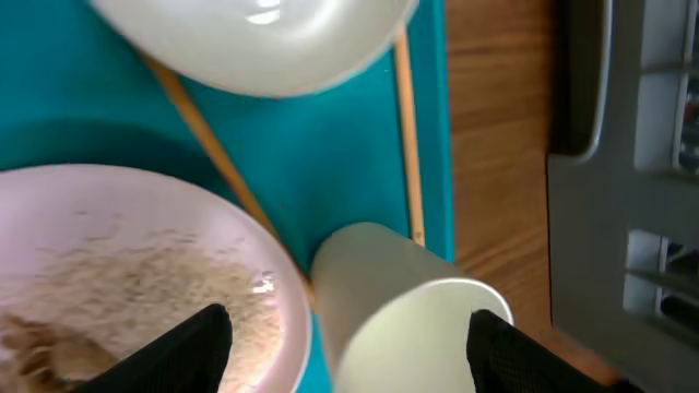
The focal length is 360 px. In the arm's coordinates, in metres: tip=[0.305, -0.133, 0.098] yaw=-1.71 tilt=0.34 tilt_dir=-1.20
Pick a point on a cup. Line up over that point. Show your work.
Cup: at (399, 300)
Spot straight below the gripper: (292, 208)
Gap right in the picture: about 0.025 m
Gap up in the picture: about -0.011 m
Picture right, in the arm's axes = (cos(yaw), sin(yaw)) = (cos(-1.71), sin(-1.71)) = (-0.139, -0.990)
Picture up, in the arm's axes = (-sin(yaw), cos(yaw)) = (0.990, -0.139)
Move = gap right * picture right + gap up * picture up = 0.025 * (-0.139, -0.990) + (-0.011) * (0.990, -0.139) = (-0.014, -0.023) m
Target = tip + move = (0.305, -0.133) + (-0.014, -0.023) = (0.291, -0.156) m
Distance to move = sqrt((-0.014)^2 + (-0.023)^2) = 0.027 m
Lined up to begin with (within 0.02 m)? 0.027 >= 0.02, so no
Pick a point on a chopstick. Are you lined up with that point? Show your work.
Chopstick: at (166, 76)
Spot straight below the gripper: (292, 208)
Gap right in the picture: about -0.052 m
Gap up in the picture: about 0.065 m
Picture right, in the arm's axes = (cos(yaw), sin(yaw)) = (cos(-1.71), sin(-1.71)) = (-0.139, -0.990)
Picture up, in the arm's axes = (-sin(yaw), cos(yaw)) = (0.990, -0.139)
Move = gap right * picture right + gap up * picture up = -0.052 * (-0.139, -0.990) + 0.065 * (0.990, -0.139) = (0.072, 0.042) m
Target = tip + move = (0.305, -0.133) + (0.072, 0.042) = (0.377, -0.091) m
Distance to move = sqrt(0.072^2 + 0.042^2) = 0.083 m
Lined up (within 0.02 m)? 0.083 >= 0.02, so no
